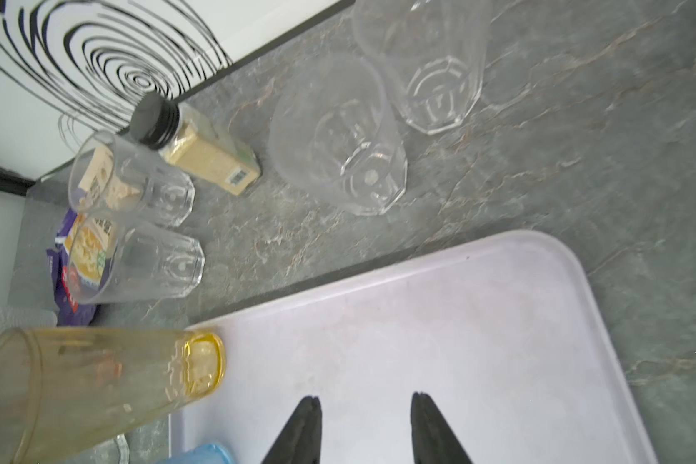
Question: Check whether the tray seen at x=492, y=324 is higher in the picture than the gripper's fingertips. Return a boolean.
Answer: True.

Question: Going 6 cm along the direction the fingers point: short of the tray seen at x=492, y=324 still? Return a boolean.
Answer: True

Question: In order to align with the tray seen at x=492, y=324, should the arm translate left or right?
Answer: Right.

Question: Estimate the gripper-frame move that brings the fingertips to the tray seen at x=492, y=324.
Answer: 9.1 cm to the right, 4.5 cm down, 8.9 cm forward.

